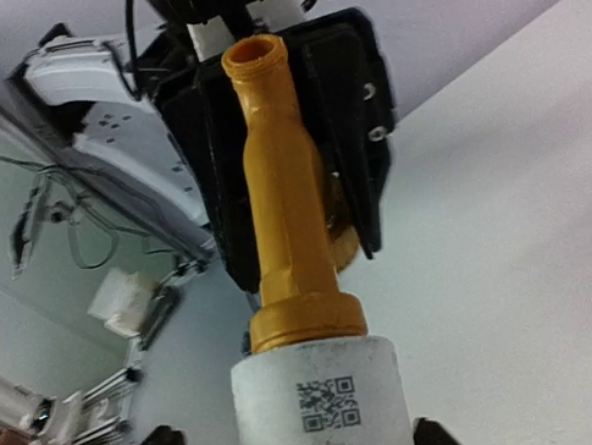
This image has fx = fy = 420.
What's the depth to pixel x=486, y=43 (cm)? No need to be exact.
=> 57 cm
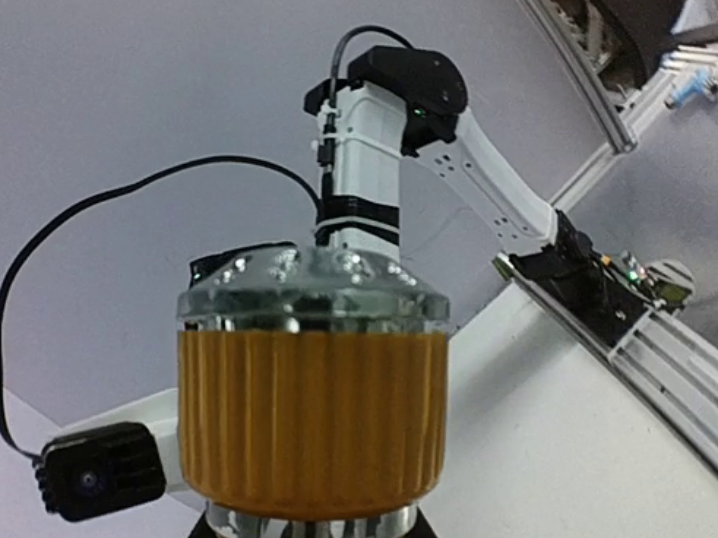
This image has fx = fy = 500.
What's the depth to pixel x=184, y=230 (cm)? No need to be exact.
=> 66 cm
